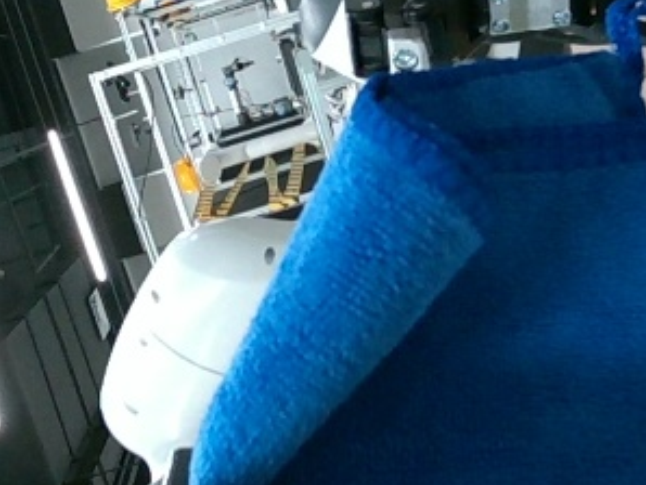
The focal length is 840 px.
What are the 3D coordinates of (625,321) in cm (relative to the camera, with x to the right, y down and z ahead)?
(5.7, 1.5, 16.3)

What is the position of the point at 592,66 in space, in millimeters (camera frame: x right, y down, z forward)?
(57, -38, 180)

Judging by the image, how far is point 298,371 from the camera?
0.453 feet

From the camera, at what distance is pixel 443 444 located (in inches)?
6.18

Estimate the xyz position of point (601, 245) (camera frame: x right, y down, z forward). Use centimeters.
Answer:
(5.3, 0.0, 16.3)

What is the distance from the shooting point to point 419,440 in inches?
6.16

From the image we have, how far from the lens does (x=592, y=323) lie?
0.532 feet

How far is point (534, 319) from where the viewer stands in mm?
161

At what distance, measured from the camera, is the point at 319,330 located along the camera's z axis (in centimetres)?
13.9

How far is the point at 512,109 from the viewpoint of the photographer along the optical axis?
175mm

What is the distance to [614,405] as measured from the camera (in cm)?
16.1

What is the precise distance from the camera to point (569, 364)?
16.1 centimetres
